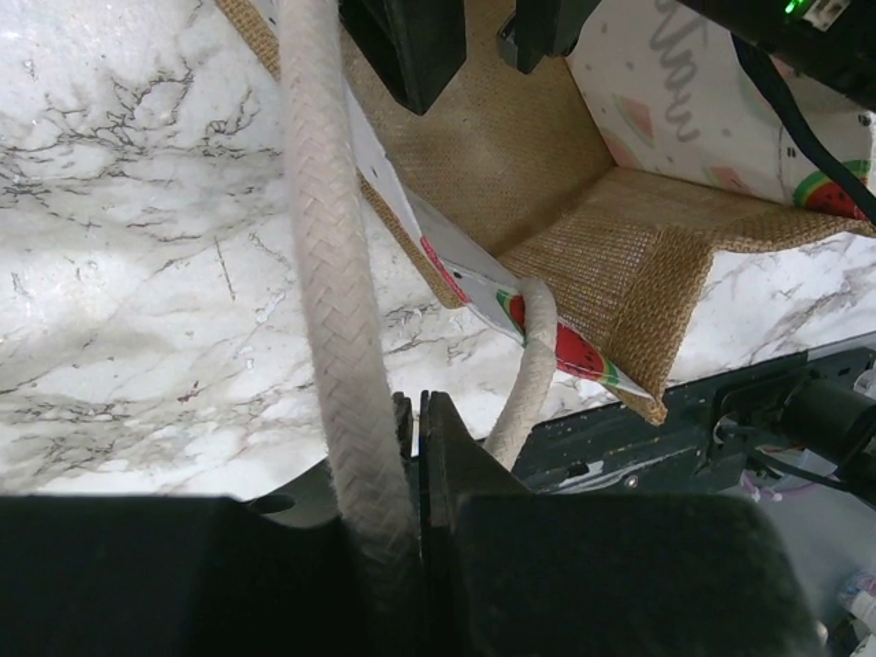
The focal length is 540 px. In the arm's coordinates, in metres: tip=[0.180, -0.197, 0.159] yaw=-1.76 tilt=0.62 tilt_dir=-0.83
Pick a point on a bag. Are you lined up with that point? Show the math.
Bag: at (548, 178)
Where the gripper would land if lowered vertically: (314, 270)
Offset right in the picture ≈ 0.133 m
Offset up in the picture ≈ 0.041 m
Picture right, in the arm's axes = (cos(yaw), sin(yaw)) = (cos(-1.76), sin(-1.76)) = (-0.188, -0.982)
Picture up, in the arm's axes = (-sin(yaw), cos(yaw)) = (0.982, -0.188)
Move = offset right × picture right + offset up × picture up = 0.133 × (-0.188, -0.982) + 0.041 × (0.982, -0.188) = (0.015, -0.138) m
Goal = tip + move = (0.180, -0.197) + (0.015, -0.138) = (0.195, -0.335) m
Distance to move = √(0.015² + (-0.138)²) = 0.139 m
Lined up (within 0.02 m)? 0.139 ≥ 0.02, so no
